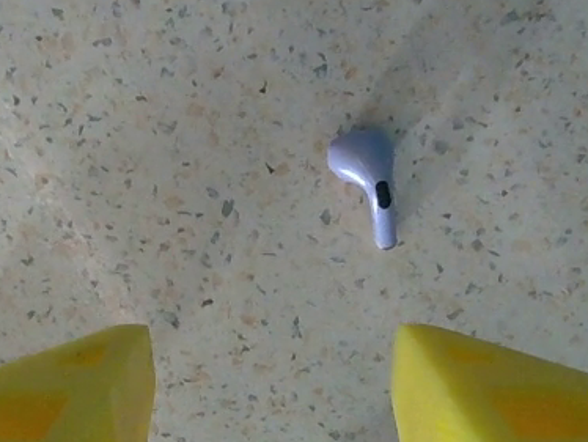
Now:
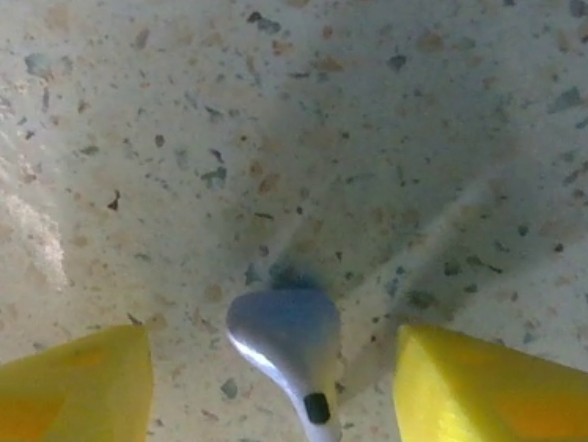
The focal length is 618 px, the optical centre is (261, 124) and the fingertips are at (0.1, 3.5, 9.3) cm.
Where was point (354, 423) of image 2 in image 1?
[404, 241]
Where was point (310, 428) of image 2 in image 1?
[379, 214]
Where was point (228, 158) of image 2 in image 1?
[328, 58]
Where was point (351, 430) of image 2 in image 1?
[403, 246]
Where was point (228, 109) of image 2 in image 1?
[329, 29]
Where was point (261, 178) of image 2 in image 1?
[346, 70]
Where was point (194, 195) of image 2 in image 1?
[309, 82]
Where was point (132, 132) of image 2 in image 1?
[276, 44]
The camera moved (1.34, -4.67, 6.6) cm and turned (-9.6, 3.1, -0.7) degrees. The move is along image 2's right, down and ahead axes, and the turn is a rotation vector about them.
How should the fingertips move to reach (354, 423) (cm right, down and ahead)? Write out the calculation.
Match in image 1: (404, 241)
Lens distortion: small
Corrected for the turn = (404, 241) rotated by (9.6, -3.1, 0.7) degrees = (366, 137)
Disparity in y = 137 - 423 = -286 px
Pixels from centre = 137 - 124 = 13 px
Depth = (focal length · move down - pixels from centre · move ahead) / disparity = (618 · (-4.67) - 13 · 6.6) / (-286) = (-2886.06 - 85.8) / (-286) = -2971.86 / (-286) = 10.4 cm
Right of the camera = (x - centre x) · depth / focal length = (354 - 261) · 10.4 / 618 = 1.6 cm
Down from the camera = (y - centre y) · depth / focal length = (423 - 124) · 10.4 / 618 = 5.0 cm
From the fingertips = (right, down, depth) - fingertips = (1.6, 5.0, 10.4) - (0.1, 3.5, 9.3) = (1.5, 1.5, 1.1) cm
Between the fingers? no
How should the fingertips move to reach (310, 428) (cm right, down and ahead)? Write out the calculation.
Match in image 1: (379, 214)
Lens distortion: small
Corrected for the turn = (379, 214) rotated by (9.6, -3.1, 0.7) degrees = (343, 111)
Disparity in y = 111 - 428 = -317 px
Pixels from centre = 111 - 124 = -13 px
Depth = (focal length · move down - pixels from centre · move ahead) / disparity = (618 · (-4.67) - (-13) · 6.6) / (-317) = (-2886.06 - (-85.8)) / (-317) = -2800.26 / (-317) = 8.8 cm
Right of the camera = (x - centre x) · depth / focal length = (310 - 261) · 8.8 / 618 = 0.7 cm
Down from the camera = (y - centre y) · depth / focal length = (428 - 124) · 8.8 / 618 = 4.3 cm
From the fingertips = (right, down, depth) - fingertips = (0.7, 4.3, 8.8) - (0.1, 3.5, 9.3) = (0.6, 0.8, -0.5) cm
Between the fingers? yes
